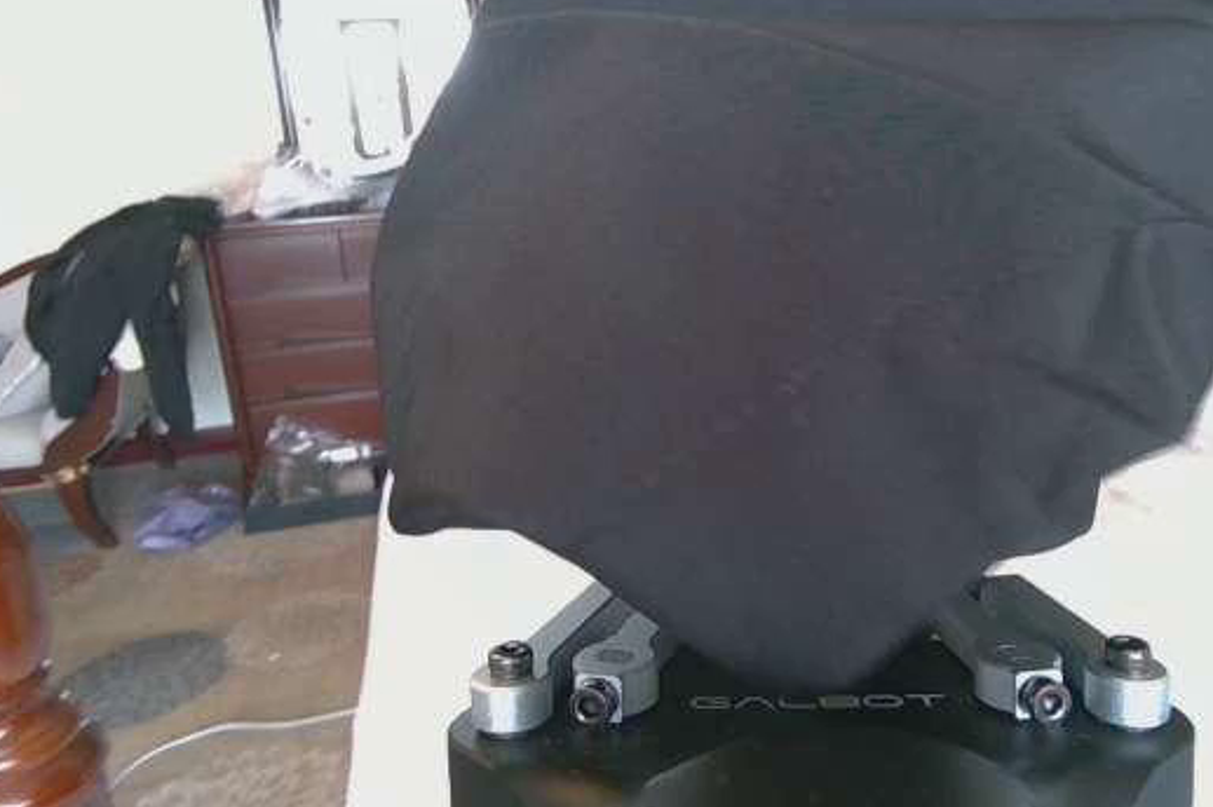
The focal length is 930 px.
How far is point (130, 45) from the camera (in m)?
2.99
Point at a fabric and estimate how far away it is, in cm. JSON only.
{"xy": [106, 280], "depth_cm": 242.0}
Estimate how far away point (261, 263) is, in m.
2.85
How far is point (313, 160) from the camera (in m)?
2.92
